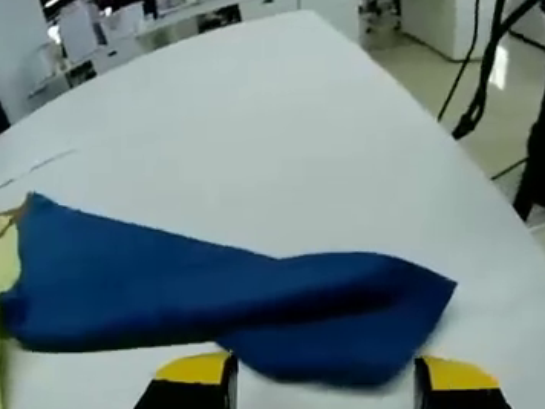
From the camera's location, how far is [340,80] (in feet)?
1.154

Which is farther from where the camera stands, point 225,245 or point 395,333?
point 225,245

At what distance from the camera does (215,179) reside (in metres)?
0.256

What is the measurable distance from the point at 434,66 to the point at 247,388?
271.0 centimetres

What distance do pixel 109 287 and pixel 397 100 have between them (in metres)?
0.293

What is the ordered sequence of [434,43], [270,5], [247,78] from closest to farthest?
[247,78], [270,5], [434,43]

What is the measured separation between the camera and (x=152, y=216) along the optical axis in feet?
0.795

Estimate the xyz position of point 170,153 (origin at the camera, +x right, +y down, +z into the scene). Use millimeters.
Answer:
(-103, -50, 314)

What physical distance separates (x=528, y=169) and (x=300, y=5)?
6.721 feet

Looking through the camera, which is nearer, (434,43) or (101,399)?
(101,399)

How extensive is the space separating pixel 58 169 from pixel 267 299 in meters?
0.409

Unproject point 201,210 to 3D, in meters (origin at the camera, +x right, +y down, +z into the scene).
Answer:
(-0.052, 0.004, 0.232)

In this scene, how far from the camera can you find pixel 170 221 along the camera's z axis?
0.232 metres

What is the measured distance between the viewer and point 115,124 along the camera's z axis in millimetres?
443

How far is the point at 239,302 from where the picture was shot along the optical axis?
142mm

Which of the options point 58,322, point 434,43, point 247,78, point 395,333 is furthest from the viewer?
point 434,43

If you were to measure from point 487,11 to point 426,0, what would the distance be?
560mm

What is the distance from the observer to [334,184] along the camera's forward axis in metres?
0.216

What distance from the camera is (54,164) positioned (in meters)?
0.415

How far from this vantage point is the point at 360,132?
258 mm

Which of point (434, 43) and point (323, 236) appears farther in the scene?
point (434, 43)

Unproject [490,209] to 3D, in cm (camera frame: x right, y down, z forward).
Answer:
(13.1, 0.3, 16.4)

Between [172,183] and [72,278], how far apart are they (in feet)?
0.383
